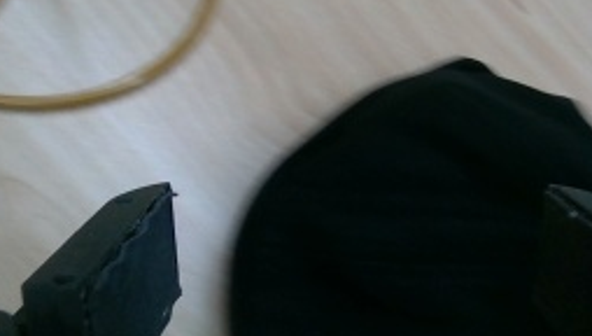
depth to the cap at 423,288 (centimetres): 21.9
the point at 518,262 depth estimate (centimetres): 23.4
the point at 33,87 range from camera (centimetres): 21.0
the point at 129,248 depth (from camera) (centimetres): 7.7
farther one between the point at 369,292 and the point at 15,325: point at 369,292
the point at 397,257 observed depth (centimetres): 22.0
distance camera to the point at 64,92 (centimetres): 21.3
